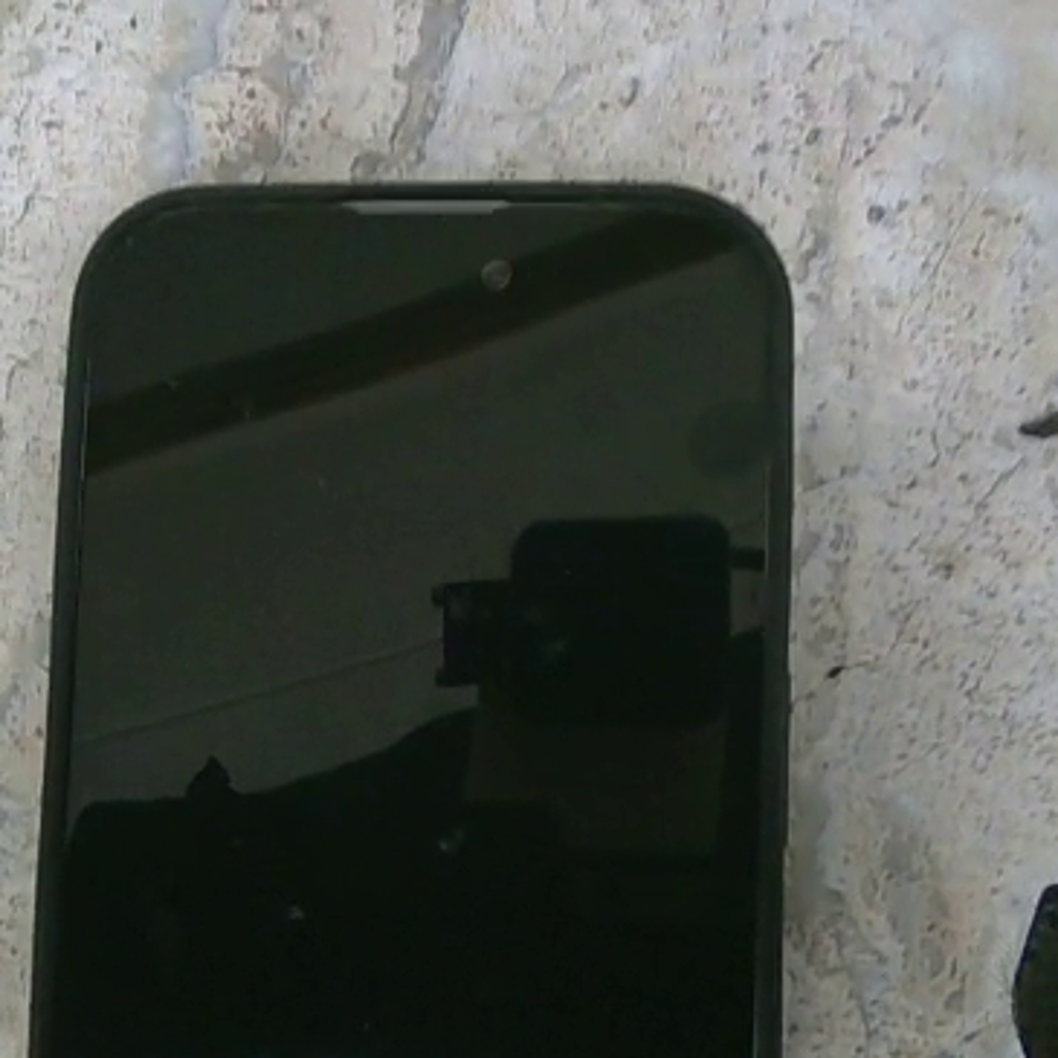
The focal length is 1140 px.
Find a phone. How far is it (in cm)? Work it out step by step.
Pixel: (418, 786)
Opposite edges: (54, 703), (785, 719)
Size in pixels = sqrt((785 - 54)^2 + (719 - 703)^2) = 731 px
Real size ≈ 7.3 cm
Depth = focal length * real size / size in pixels = 1140 * 7.3 / 731 = 11.4 cm
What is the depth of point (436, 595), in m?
0.112
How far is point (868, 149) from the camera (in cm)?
12.3
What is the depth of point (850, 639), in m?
0.119
